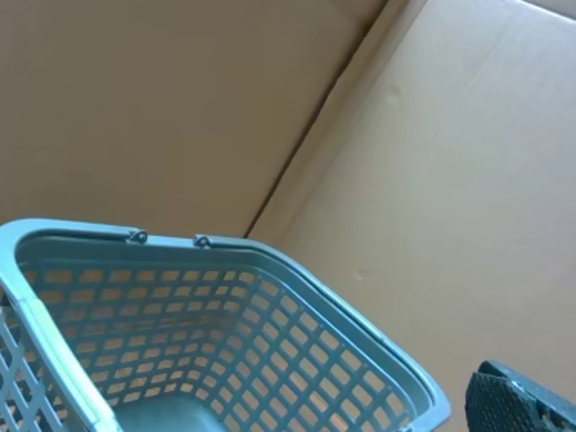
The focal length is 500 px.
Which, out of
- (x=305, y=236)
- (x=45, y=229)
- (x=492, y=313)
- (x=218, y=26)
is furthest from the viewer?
(x=305, y=236)

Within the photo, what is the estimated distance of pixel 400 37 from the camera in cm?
93.6

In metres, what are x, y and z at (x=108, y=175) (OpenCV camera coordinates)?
(-0.232, -0.052, 0.615)

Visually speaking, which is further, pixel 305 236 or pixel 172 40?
pixel 305 236

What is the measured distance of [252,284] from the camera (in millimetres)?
667

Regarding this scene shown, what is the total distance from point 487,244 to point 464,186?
0.102m

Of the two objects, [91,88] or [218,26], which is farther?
[218,26]

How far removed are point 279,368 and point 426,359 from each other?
0.345m

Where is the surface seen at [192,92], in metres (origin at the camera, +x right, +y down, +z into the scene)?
(-0.130, -0.166, 0.658)

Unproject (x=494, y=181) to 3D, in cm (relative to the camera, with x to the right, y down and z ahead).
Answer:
(32.7, -5.5, 85.4)

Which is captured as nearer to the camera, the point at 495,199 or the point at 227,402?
the point at 227,402

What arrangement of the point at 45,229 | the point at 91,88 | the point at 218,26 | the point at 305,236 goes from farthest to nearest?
the point at 305,236 → the point at 218,26 → the point at 91,88 → the point at 45,229

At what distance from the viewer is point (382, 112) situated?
946 millimetres

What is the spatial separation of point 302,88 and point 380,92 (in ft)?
0.573

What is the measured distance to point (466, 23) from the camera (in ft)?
2.909

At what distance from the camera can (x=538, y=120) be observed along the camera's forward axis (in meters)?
0.831

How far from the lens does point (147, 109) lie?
61.3 centimetres

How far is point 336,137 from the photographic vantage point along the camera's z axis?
3.181 feet

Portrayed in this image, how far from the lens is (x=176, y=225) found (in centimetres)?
77.9

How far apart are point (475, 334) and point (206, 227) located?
1.557 ft

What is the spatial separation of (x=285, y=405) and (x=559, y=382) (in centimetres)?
43.7

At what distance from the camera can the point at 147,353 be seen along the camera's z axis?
0.583m

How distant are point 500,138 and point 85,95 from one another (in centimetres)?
65.0
